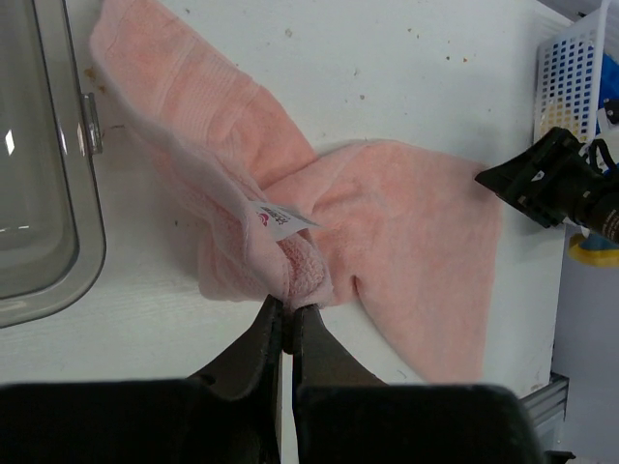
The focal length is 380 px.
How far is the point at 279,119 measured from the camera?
14.47 inches

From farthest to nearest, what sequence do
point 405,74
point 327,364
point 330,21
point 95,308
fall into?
point 405,74, point 330,21, point 95,308, point 327,364

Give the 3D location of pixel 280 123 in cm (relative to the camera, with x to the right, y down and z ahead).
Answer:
(-3.5, -11.0, 36.9)

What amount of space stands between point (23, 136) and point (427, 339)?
0.512 metres

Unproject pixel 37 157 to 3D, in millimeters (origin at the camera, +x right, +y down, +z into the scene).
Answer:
(-205, -57, 273)

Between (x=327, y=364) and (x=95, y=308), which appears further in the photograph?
(x=95, y=308)

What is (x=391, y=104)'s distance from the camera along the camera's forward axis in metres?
0.455

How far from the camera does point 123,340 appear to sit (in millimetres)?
321

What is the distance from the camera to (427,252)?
1.702 ft

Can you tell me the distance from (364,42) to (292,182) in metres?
0.189

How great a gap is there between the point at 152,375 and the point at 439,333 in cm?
39.6

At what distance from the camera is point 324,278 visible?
5.93 inches

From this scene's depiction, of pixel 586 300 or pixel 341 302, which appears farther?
pixel 586 300

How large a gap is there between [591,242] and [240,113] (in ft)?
1.766

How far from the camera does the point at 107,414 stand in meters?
0.031

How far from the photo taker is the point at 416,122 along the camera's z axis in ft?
1.578

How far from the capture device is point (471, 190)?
21.94 inches

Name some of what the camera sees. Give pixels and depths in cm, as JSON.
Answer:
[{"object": "white label", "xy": [280, 219], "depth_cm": 16.2}]
